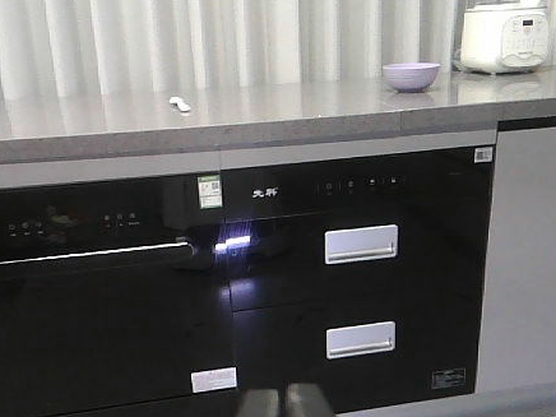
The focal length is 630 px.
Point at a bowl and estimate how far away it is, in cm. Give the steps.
Pixel: (412, 78)
Edges: (384, 77), (435, 77)
Apparent size = 435 - 384 = 51 px
True size ≈ 11.5 cm
Distance = focal length * true size / apparent size = 630 * 11.5 / 51 = 142.1 cm
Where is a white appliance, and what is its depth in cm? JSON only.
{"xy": [503, 35], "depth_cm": 165.8}
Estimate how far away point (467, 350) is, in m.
1.519
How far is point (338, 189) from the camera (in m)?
1.298
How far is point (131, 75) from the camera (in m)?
1.771
